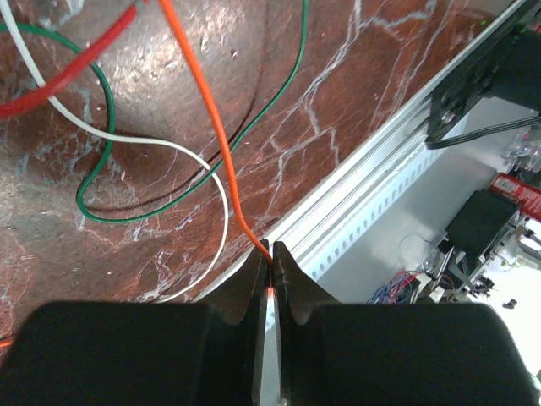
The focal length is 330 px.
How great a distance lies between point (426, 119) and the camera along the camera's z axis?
30.7cm

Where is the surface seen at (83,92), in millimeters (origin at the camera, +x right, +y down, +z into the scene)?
(-64, -38, 112)

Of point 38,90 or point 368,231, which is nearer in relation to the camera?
point 38,90

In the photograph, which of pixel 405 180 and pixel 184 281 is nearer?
pixel 184 281

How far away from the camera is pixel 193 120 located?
147 millimetres

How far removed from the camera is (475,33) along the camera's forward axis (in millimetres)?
282

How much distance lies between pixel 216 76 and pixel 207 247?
0.337ft

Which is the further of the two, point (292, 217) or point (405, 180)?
point (405, 180)

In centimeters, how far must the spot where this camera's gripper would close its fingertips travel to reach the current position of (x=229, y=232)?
6.3

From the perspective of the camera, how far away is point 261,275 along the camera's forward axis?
0.335 feet

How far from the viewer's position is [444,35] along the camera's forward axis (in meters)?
0.248

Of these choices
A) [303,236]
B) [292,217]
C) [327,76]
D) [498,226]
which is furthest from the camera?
[498,226]

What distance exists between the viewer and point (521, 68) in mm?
291

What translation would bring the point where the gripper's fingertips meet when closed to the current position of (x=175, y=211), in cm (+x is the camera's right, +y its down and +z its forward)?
(-4.3, -1.4, 2.0)

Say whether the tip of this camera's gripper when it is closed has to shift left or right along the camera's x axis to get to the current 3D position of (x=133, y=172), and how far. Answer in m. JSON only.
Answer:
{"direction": "left", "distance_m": 0.053}

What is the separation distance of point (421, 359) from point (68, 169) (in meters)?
0.132

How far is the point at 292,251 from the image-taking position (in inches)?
10.85

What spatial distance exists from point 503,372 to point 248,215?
18.6cm

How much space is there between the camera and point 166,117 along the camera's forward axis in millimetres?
137

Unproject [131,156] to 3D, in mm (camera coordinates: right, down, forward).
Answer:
(-58, -20, 136)

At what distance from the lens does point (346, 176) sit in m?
0.268

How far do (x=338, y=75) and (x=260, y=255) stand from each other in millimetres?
126

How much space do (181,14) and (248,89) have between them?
4.6 cm

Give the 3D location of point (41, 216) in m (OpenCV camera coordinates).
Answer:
(-0.088, 0.005, 0.126)

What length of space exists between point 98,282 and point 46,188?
0.197ft

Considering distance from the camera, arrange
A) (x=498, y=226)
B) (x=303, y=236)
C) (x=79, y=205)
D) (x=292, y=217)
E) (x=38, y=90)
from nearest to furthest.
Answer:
1. (x=38, y=90)
2. (x=79, y=205)
3. (x=292, y=217)
4. (x=303, y=236)
5. (x=498, y=226)

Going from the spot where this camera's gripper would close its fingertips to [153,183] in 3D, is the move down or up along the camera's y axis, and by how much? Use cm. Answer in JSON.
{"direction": "up", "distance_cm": 2.7}
